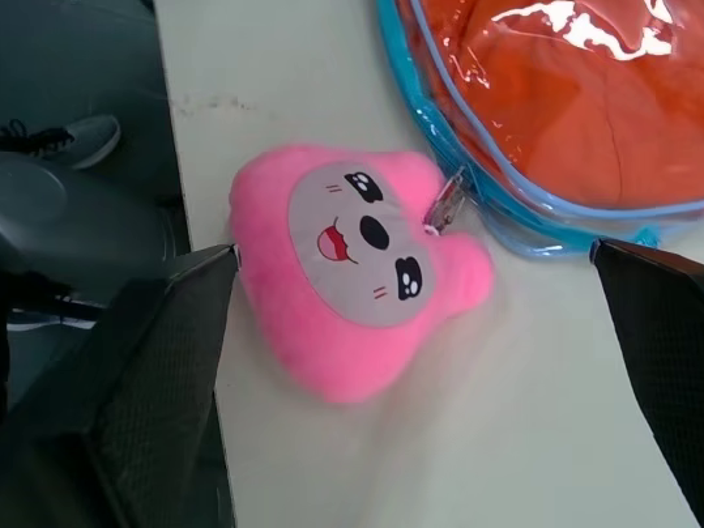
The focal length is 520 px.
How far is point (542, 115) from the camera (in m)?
0.238
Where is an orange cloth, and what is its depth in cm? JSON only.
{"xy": [589, 43], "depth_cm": 25.2}
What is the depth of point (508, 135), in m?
0.232
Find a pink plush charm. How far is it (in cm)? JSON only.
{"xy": [348, 282], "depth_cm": 16.4}
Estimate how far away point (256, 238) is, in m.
0.168
